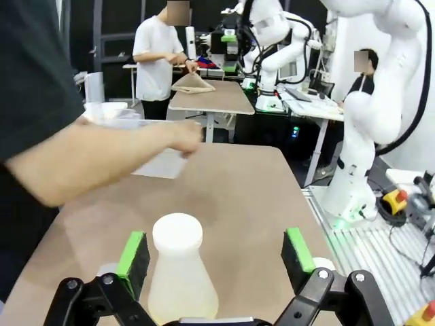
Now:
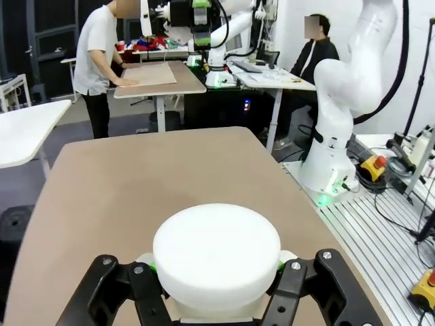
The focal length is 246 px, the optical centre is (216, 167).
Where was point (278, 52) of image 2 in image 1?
[333, 84]
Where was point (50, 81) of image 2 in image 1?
[111, 83]
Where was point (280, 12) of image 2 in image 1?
[338, 44]
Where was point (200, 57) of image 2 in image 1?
[254, 80]
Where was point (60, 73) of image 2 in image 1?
[121, 76]
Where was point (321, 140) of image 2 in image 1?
[342, 167]
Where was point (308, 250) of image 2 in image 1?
hidden
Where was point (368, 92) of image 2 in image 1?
[384, 124]
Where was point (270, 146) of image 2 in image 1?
[311, 174]
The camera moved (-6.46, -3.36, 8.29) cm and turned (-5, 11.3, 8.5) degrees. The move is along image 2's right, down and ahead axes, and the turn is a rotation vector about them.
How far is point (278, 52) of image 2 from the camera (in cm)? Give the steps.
In image 1: (333, 84)
Lens distortion: too large to triangulate
Depth ≈ 366.3 cm
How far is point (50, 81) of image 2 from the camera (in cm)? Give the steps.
In image 1: (111, 83)
Lens distortion: too large to triangulate
Depth ≈ 379.4 cm
